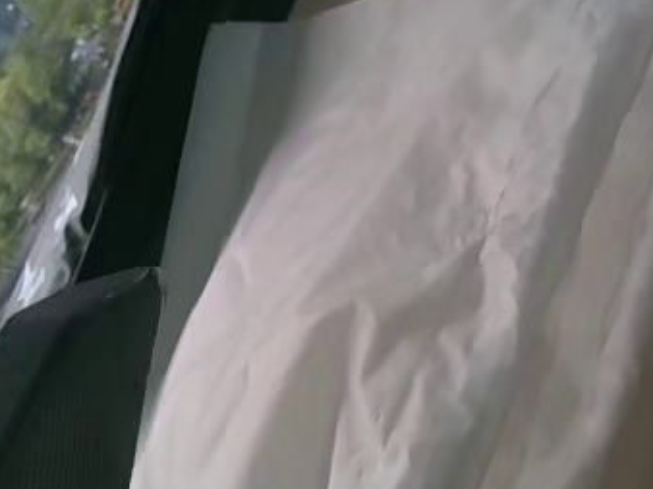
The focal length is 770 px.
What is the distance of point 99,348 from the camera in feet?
0.26

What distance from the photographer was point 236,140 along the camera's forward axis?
273 mm

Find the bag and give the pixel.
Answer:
(466, 277)

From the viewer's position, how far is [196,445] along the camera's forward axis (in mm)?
191

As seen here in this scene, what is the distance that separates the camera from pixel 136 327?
0.297 feet

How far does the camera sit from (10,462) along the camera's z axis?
0.06 meters

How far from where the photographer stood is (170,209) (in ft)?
0.94

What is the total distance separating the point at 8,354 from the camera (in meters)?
0.07
